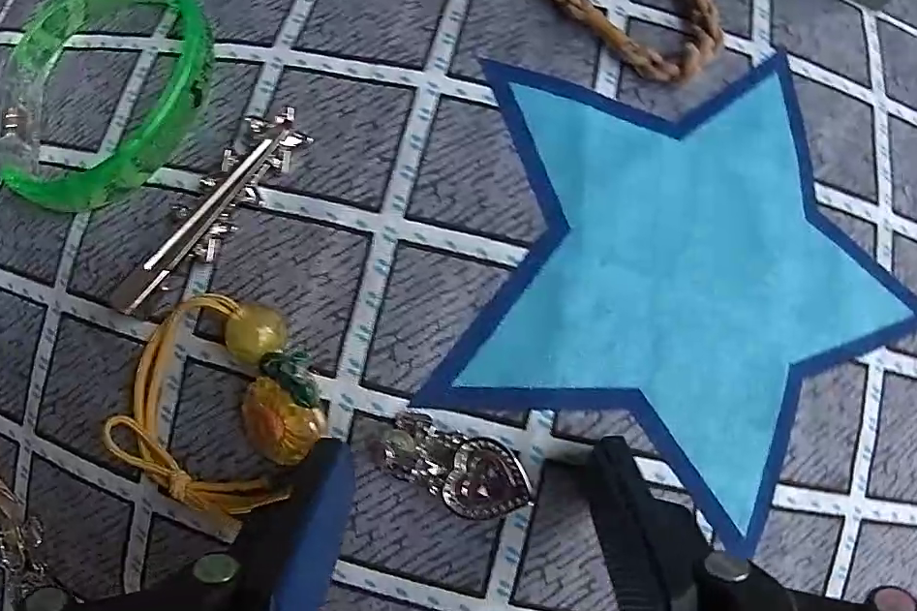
If the photo is flipped horizontally, on which side of the silver barrette seen at <480, 480> would the silver clip seen at <195, 240> appear: right or left?
Answer:
right
If the picture were rotated 90 degrees to the left, would the silver barrette seen at <480, 480> sit above or below the blue star seen at <685, 284>?
Answer:
below
Which direction, left or right from the camera's perspective, does the blue star seen at <685, 284> travel if someone pushes it directly toward the silver clip seen at <195, 240>?
Answer:
left
With pixel rows counted downward from the top edge, which has the larger row number, the silver barrette seen at <480, 480> or the silver clip seen at <195, 240>?
Answer:
the silver barrette
Zoomed in at the bottom of this image and scrolling up, which of the silver barrette seen at <480, 480> or the silver clip seen at <195, 240> comes into view first?
Answer:
the silver barrette
